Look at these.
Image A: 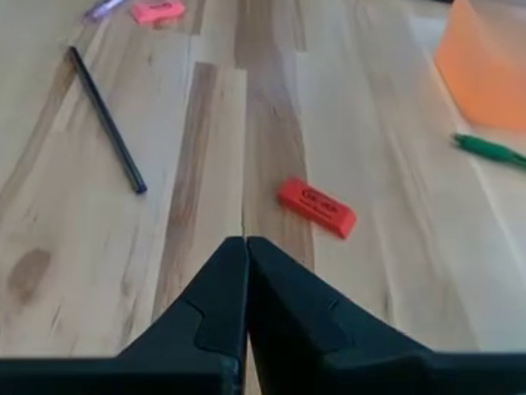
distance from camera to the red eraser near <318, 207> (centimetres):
31
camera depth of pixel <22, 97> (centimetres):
31
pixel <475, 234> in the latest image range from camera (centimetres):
33
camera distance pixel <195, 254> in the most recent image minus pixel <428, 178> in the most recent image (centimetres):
-9
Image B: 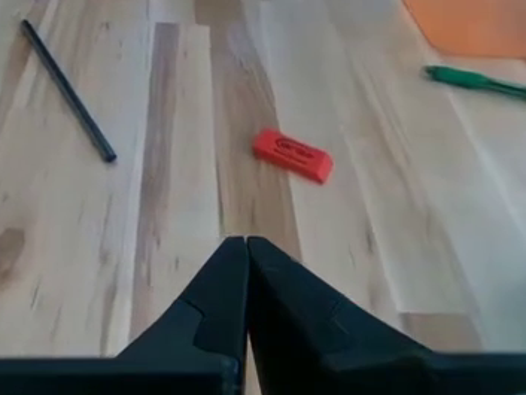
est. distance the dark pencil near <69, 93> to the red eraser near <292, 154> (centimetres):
15
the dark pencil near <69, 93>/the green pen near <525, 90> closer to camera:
dark pencil
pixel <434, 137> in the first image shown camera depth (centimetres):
40
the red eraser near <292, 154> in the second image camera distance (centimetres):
30
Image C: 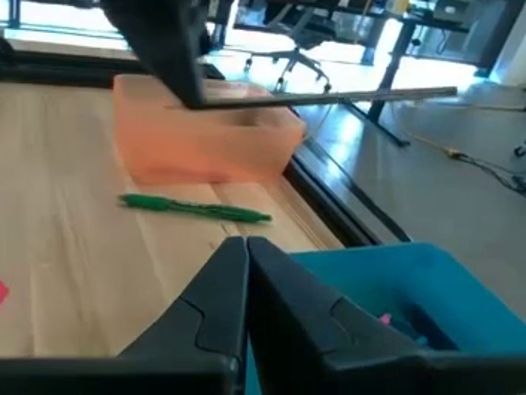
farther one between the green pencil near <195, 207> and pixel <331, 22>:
pixel <331, 22>
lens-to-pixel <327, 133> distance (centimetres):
312
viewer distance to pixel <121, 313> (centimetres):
31
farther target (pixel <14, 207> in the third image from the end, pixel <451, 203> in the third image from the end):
pixel <451, 203> in the third image from the end
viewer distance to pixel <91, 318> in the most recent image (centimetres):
30
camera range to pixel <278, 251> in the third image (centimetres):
10
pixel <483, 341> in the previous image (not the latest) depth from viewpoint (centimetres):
25
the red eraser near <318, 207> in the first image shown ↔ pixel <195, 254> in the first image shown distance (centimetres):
9
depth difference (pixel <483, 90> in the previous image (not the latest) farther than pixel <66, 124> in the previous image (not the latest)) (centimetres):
10
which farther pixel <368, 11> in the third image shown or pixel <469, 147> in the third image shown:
pixel <469, 147> in the third image shown
